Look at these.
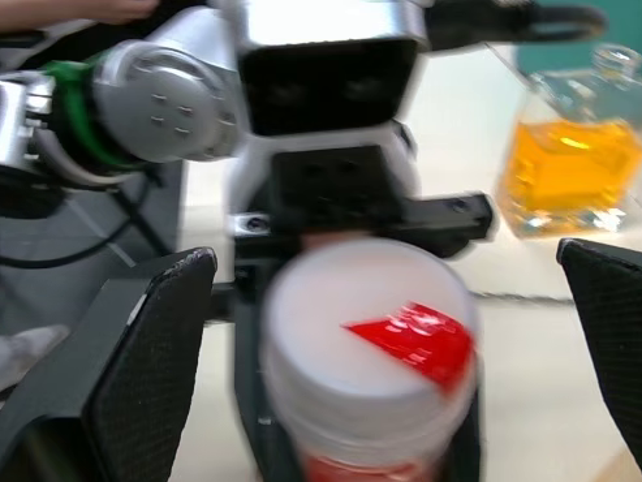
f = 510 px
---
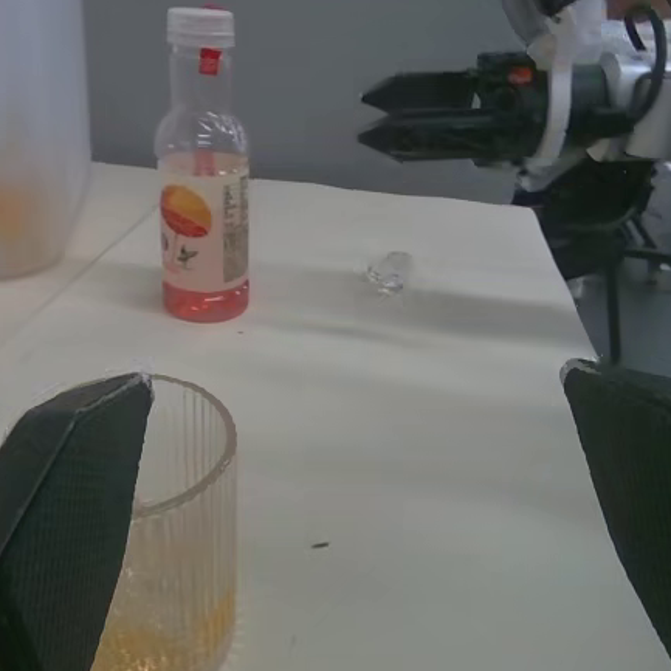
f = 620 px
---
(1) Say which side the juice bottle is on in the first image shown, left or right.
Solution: right
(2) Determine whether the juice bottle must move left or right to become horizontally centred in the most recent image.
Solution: right
